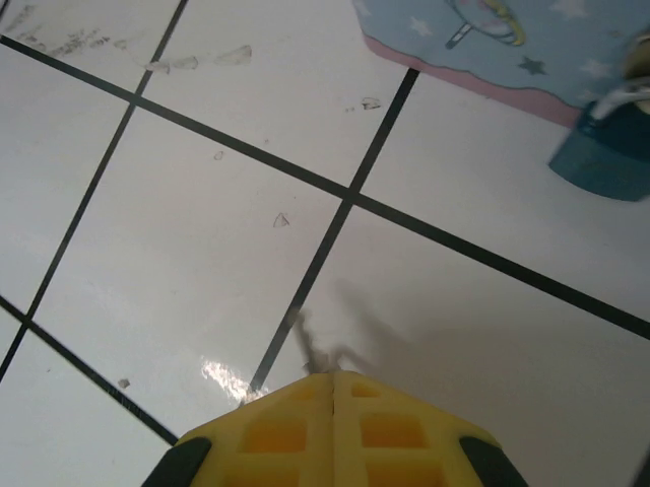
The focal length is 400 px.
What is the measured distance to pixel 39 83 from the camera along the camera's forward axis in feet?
0.579

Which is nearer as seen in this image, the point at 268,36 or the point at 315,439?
the point at 315,439

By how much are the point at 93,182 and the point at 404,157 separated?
0.402 feet

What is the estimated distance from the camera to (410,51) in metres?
0.118

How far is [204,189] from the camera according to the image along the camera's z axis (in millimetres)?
144

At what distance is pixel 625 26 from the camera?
0.226 ft

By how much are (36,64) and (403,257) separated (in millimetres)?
185

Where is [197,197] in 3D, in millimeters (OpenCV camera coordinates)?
(-46, -18, 144)

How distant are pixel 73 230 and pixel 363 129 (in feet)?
0.397

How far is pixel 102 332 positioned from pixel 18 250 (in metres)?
0.058

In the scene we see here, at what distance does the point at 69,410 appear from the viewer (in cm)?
14.9

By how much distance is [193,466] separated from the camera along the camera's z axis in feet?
0.186

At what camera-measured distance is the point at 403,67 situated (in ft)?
0.420

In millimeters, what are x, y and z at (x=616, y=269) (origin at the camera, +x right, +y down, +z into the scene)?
(76, 6, 104)

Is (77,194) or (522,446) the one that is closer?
(522,446)

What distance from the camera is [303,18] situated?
0.463ft

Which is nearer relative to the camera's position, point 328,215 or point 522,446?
point 522,446
